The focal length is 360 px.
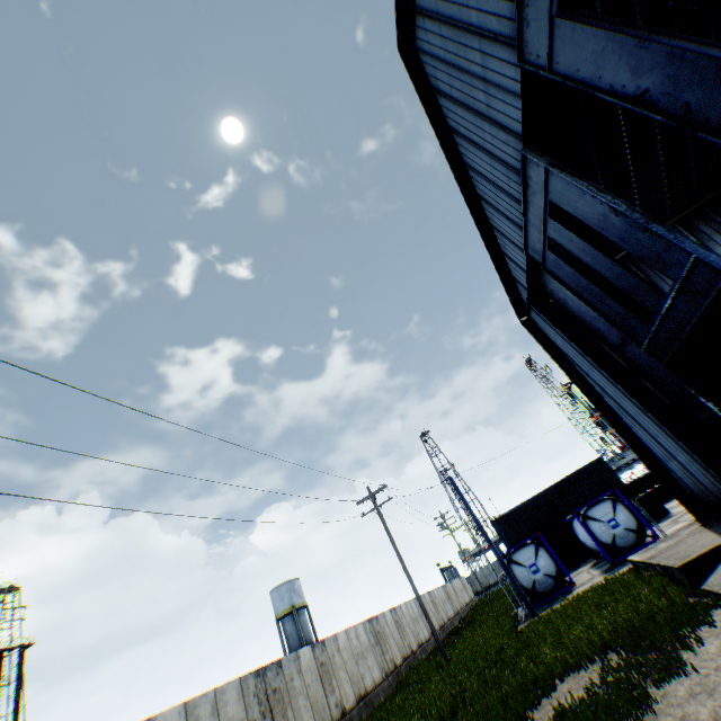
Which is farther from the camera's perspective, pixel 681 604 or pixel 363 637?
pixel 363 637

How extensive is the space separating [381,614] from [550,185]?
86.6ft

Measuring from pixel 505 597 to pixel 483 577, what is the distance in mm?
38365

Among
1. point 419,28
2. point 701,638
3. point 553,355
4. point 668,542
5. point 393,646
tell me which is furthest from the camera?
point 393,646

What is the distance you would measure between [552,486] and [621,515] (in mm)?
14928

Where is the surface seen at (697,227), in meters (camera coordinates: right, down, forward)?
(16.57, -6.56, 17.70)

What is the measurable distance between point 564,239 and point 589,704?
11.7m

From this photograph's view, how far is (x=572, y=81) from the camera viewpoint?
7.65m

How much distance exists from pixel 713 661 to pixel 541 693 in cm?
421

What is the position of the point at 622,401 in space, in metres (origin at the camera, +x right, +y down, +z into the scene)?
(10.96, 1.72, 15.09)

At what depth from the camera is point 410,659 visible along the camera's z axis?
2394 cm

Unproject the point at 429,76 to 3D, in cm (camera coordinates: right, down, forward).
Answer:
(248, -1020, 1293)

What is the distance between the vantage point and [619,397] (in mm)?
15109

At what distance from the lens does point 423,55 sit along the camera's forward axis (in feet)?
41.0

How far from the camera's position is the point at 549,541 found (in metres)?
29.8

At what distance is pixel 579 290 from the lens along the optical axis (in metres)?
12.4

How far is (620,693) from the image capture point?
6781 millimetres

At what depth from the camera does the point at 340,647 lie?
1847 cm

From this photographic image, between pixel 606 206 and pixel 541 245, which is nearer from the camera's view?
pixel 606 206

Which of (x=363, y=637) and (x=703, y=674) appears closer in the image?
(x=703, y=674)

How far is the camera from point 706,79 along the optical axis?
554 centimetres

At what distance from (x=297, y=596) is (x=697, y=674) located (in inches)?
1926

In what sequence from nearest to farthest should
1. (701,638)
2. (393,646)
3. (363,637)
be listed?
1. (701,638)
2. (363,637)
3. (393,646)
